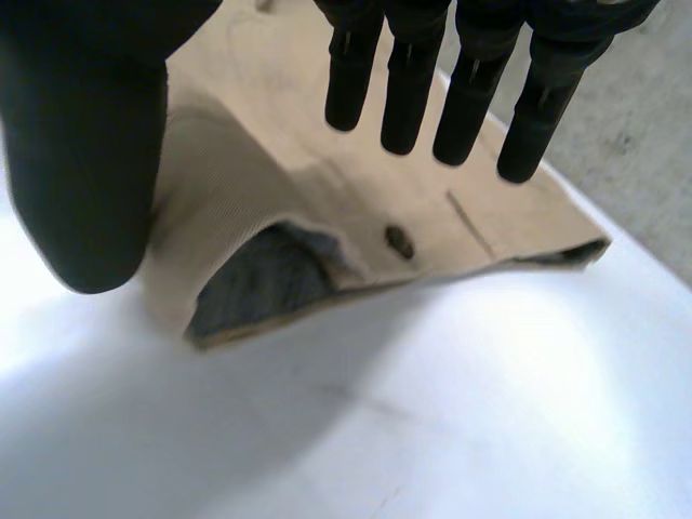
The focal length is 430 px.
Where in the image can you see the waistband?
(325, 216)

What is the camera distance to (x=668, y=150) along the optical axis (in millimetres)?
477

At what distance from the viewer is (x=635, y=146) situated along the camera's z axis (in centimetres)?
49.6

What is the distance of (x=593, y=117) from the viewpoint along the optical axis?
0.515 metres

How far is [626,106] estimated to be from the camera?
0.492m

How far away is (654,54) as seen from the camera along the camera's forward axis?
1.522 feet
